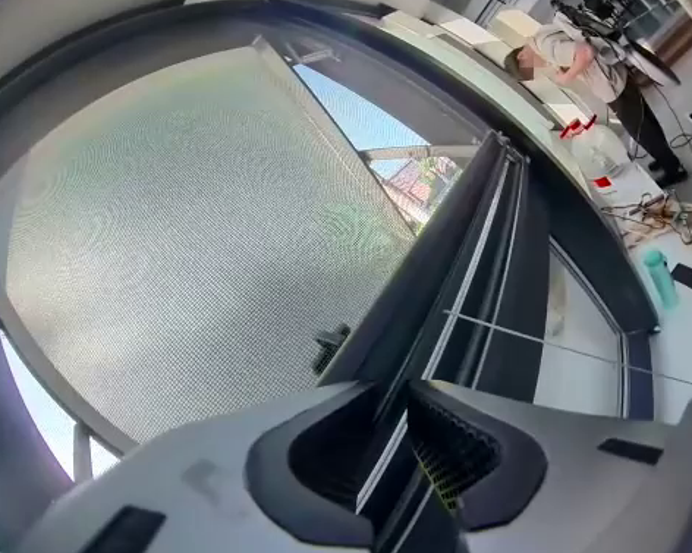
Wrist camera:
I want to know how far the spot at (367, 254) is from the camera. Measure in millimeters. Number only.
579
Is the spot at (223, 361) more remote from the camera than the spot at (302, 229)? Yes or no?
no
How far back from the lens is the spot at (255, 373) (millimeters)? Number only.
404
Quick one: depth of the spot at (286, 236) (millimeters)? Number only.
474
What depth does the camera see the spot at (220, 112) at (millimeters)? Number only.
413
